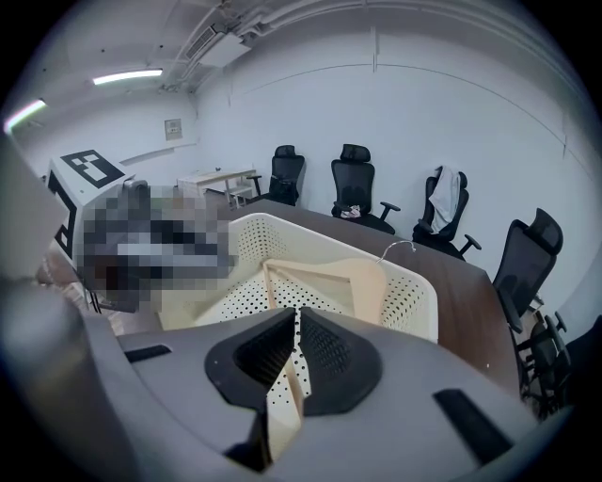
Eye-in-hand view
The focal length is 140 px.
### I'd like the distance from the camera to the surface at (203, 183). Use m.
Somewhere near 1.55m.

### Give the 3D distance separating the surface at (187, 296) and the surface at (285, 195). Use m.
The distance is about 1.77m.

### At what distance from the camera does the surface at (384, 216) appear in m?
Roughly 1.38m.

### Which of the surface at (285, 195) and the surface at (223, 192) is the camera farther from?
The surface at (223, 192) is the more distant one.

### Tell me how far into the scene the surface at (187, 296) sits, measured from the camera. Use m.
0.22m.

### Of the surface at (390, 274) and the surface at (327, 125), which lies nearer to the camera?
The nearer one is the surface at (390, 274).

